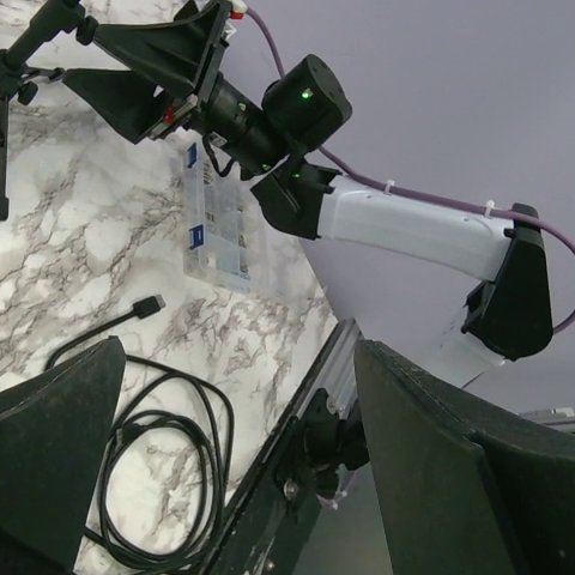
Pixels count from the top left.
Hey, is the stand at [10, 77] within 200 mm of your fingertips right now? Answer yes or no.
No.
